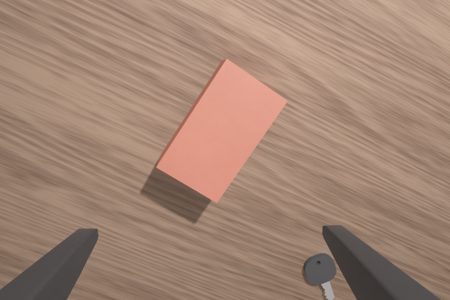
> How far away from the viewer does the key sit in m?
0.24 metres
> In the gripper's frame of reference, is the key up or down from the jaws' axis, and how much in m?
down 0.11 metres
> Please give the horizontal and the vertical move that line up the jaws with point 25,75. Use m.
left 0.13 metres, then up 0.05 metres
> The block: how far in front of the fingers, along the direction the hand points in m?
0.09 metres
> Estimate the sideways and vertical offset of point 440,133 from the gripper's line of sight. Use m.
right 0.19 metres, then up 0.00 metres
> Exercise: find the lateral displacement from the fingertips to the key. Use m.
right 0.10 metres
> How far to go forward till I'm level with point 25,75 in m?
0.11 metres
